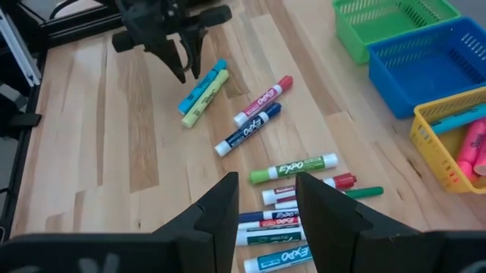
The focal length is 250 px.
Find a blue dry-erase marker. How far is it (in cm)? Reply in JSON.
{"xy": [190, 101], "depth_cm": 40.6}
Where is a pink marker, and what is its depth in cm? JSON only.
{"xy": [281, 87], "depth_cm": 39.6}
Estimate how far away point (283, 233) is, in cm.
29.2
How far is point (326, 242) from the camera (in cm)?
7.6
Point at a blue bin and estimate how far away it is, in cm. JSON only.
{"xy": [427, 63], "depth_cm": 39.0}
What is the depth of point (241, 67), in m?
0.448
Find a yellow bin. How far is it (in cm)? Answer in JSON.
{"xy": [437, 147], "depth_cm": 28.1}
